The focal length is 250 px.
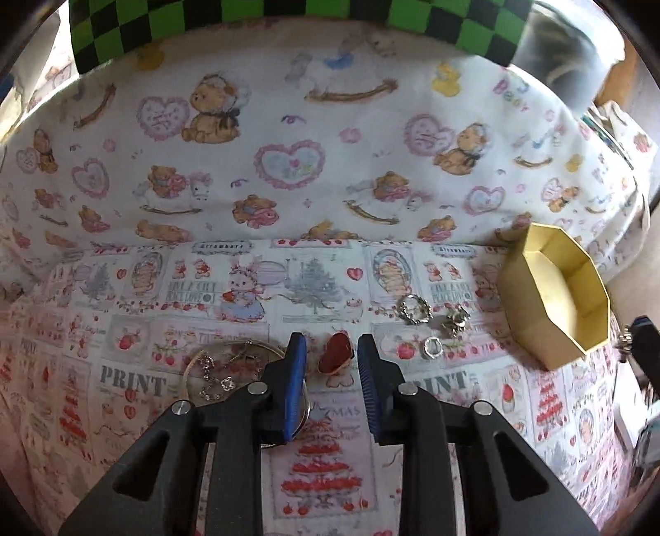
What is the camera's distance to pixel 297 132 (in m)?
0.106

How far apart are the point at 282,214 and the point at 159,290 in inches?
3.81

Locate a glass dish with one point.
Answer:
[194, 363]

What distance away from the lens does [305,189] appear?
13.9 centimetres

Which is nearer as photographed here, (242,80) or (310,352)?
(242,80)

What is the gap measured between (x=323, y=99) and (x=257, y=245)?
4.14 inches

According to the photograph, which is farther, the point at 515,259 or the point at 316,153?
the point at 515,259

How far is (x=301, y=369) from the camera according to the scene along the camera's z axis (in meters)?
0.097

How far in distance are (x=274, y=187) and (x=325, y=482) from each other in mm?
162

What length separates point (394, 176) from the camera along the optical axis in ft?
0.438

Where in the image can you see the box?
(556, 297)

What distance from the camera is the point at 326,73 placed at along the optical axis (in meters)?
0.081

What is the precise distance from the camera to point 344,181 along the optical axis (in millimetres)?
136

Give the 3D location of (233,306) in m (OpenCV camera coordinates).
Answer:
(-0.056, 0.018, 0.142)

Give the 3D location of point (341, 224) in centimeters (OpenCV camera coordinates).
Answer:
(0.9, -3.4, 16.7)

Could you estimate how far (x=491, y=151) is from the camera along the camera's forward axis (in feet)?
0.372

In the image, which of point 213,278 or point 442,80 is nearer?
point 442,80

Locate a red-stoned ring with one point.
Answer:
(335,358)

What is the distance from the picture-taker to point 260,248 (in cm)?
16.6

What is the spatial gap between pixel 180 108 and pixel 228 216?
0.254 feet
